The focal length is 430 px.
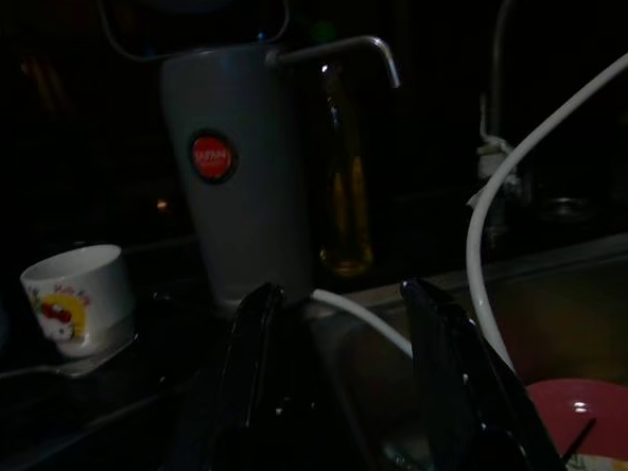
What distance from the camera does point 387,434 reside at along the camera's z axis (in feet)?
1.56

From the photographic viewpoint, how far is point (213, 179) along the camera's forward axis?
14.66 inches

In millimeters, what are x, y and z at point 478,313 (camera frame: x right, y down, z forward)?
(121, 57, 317)

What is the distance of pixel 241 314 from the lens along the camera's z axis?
91 mm

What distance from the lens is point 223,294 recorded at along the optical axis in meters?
0.42

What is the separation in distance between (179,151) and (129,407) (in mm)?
211

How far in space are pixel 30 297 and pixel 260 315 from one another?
0.36 meters

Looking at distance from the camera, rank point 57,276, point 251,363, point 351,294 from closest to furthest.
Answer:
point 251,363, point 57,276, point 351,294

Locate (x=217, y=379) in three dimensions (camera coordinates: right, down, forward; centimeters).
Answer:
(-1.6, 2.4, 7.4)

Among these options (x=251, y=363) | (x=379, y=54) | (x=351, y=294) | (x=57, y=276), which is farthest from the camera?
(x=351, y=294)

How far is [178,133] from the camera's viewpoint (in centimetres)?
37.2

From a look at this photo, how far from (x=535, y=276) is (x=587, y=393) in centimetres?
14.7

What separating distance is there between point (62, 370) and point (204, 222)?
17.4 cm

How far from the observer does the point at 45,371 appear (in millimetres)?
370

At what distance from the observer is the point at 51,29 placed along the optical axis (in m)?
0.43

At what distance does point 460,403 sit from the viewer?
72mm

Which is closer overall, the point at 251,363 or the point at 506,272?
the point at 251,363

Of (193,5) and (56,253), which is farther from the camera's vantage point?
(56,253)

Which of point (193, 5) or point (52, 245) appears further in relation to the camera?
point (52, 245)

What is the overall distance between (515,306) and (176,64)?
0.42 m

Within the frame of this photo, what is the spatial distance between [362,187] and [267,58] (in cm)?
16.9

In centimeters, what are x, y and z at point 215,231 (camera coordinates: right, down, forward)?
(-8.9, -0.4, 39.6)

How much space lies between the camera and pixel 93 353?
38.6cm
